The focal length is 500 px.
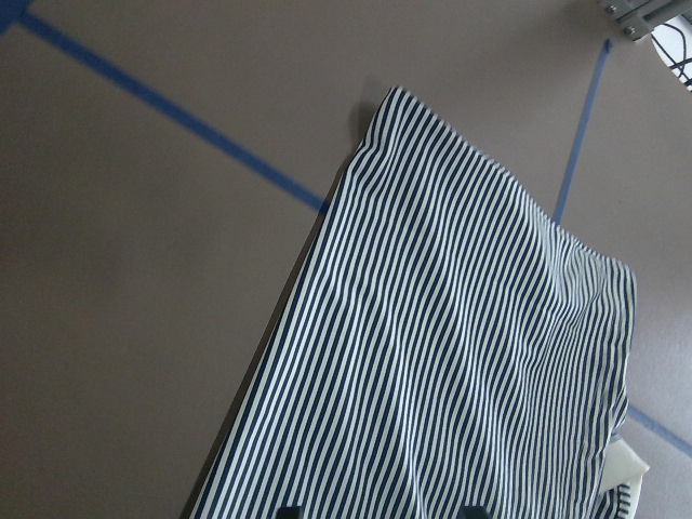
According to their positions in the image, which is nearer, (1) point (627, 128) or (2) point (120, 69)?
(2) point (120, 69)

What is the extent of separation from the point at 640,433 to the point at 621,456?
44 mm

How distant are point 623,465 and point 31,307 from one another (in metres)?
0.473

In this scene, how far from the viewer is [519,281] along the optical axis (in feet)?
1.360

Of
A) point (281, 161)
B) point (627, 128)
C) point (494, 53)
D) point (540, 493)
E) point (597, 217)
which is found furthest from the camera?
point (627, 128)

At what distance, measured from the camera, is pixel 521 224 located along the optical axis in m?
0.421

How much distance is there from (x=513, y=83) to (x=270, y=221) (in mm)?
271

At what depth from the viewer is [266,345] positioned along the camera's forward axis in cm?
30.7

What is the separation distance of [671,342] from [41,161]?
0.573 metres

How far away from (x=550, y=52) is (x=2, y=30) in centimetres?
44.3

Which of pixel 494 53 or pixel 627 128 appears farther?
pixel 627 128

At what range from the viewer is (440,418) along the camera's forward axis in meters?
0.361

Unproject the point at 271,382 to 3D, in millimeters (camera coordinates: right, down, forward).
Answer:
(-45, 72, 304)

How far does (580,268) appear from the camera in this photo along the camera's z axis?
1.502 ft

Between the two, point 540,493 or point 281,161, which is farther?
point 540,493

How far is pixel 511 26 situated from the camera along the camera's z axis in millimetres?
459

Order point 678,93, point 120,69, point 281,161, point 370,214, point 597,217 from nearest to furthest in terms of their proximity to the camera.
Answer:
point 120,69, point 281,161, point 370,214, point 597,217, point 678,93

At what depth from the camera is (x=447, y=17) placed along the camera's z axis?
0.420m

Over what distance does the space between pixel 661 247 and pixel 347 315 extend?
39.1 cm

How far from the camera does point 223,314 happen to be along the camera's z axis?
29.7 centimetres

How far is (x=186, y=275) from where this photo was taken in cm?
29.0

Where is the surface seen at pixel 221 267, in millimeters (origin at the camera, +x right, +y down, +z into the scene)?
(-75, 3, 300)

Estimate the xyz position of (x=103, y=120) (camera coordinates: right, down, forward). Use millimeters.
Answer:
(-134, -78, 277)
